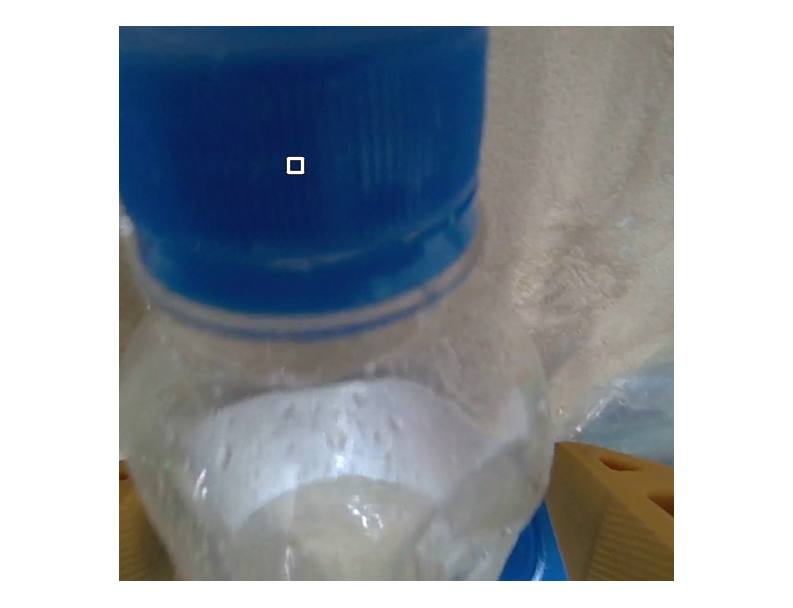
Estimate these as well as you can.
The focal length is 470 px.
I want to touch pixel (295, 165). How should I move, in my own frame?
left by 9 mm, then up by 60 mm, then back by 6 mm
